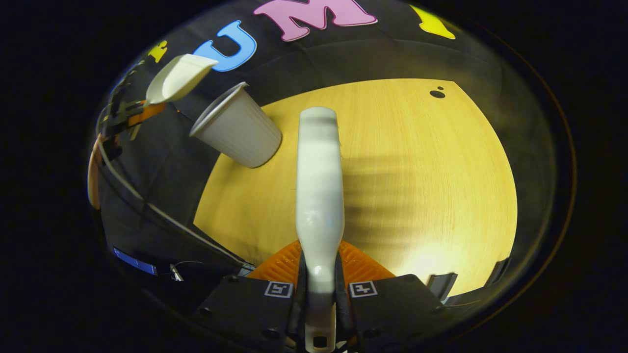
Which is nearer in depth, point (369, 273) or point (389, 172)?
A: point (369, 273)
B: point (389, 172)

A

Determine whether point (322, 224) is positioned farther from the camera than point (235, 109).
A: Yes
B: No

B

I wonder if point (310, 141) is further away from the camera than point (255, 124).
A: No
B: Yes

A

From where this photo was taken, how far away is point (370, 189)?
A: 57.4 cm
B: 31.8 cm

B

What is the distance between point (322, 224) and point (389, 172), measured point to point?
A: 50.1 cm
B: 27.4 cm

B

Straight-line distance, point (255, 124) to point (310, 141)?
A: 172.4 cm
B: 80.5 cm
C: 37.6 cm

C

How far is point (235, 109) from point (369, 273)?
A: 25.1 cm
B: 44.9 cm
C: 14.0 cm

B

